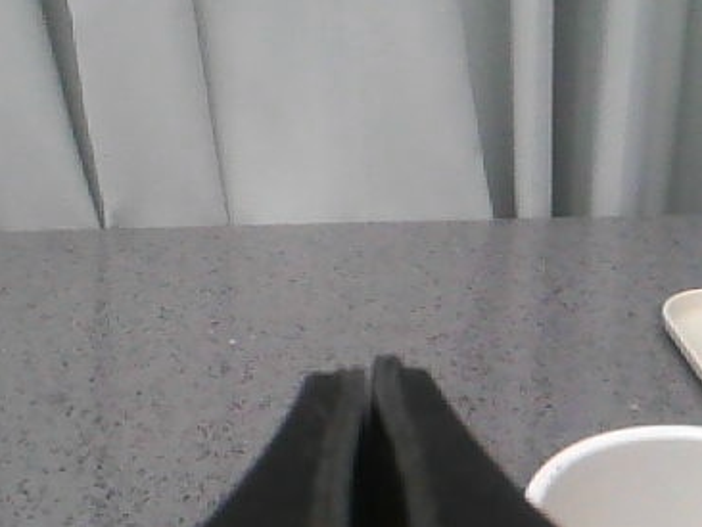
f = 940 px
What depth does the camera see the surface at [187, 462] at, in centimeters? About 40.0 centimeters.
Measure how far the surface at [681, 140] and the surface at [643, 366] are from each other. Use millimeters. About 273 millimeters.
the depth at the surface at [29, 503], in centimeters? About 38.0 centimeters.
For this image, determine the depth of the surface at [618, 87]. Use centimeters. About 64.4 centimeters.
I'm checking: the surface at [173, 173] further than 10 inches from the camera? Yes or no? Yes.
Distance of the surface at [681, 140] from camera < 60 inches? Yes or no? Yes.
